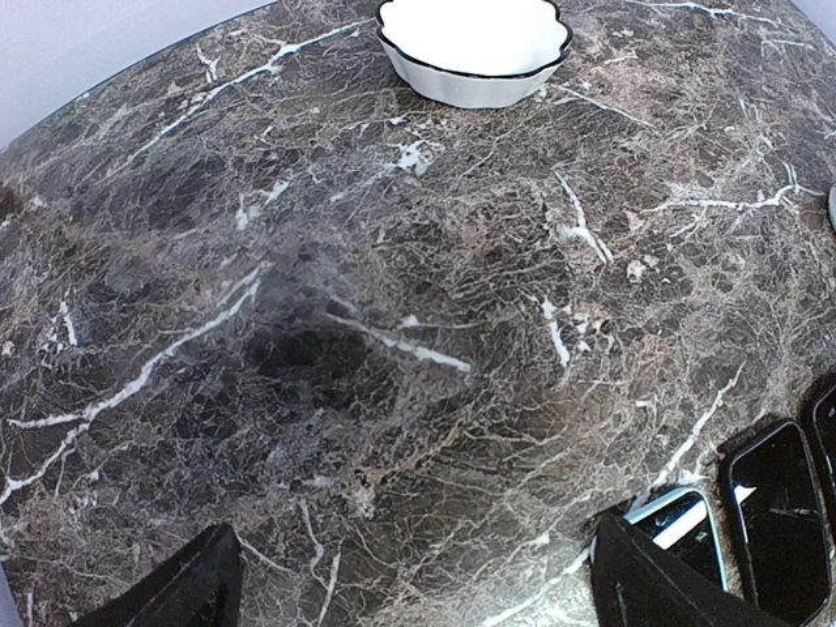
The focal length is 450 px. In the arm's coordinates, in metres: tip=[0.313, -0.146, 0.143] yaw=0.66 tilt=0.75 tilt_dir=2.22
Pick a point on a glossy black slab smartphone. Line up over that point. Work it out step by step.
Glossy black slab smartphone: pixel (767, 483)
Going straight down, the gripper lands at: (415, 504)
Gap right in the picture ~ 0.217 m
Gap up in the picture ~ -0.014 m, ignoring height (the point only appears above the landing spot because of the viewpoint)
Picture right, in the arm's axes = (cos(yaw), sin(yaw)) = (cos(0.66), sin(0.66)) = (0.790, 0.613)
Picture up, in the arm's axes = (-sin(yaw), cos(yaw)) = (-0.613, 0.790)
Move = gap right * picture right + gap up * picture up = 0.217 * (0.790, 0.613) + (-0.014) * (-0.613, 0.790) = (0.180, 0.122) m
Goal = tip + move = (0.313, -0.146) + (0.180, 0.122) = (0.493, -0.024) m
Distance to move = sqrt(0.180**2 + 0.122**2) = 0.217 m
Lined up to begin with (within 0.02 m)? 0.217 >= 0.02, so no
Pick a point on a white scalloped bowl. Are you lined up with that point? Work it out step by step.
White scalloped bowl: pixel (465, 52)
Going straight down, the gripper lands at: (415, 504)
Gap right in the picture ~ 0.045 m
Gap up in the picture ~ 0.308 m
Picture right, in the arm's axes = (cos(yaw), sin(yaw)) = (cos(0.66), sin(0.66)) = (0.790, 0.613)
Picture up, in the arm's axes = (-sin(yaw), cos(yaw)) = (-0.613, 0.790)
Move = gap right * picture right + gap up * picture up = 0.045 * (0.790, 0.613) + 0.308 * (-0.613, 0.790) = (-0.153, 0.271) m
Goal = tip + move = (0.313, -0.146) + (-0.153, 0.271) = (0.160, 0.125) m
Distance to move = sqrt((-0.153)**2 + 0.271**2) = 0.311 m
Lined up (within 0.02 m)? 0.311 >= 0.02, so no
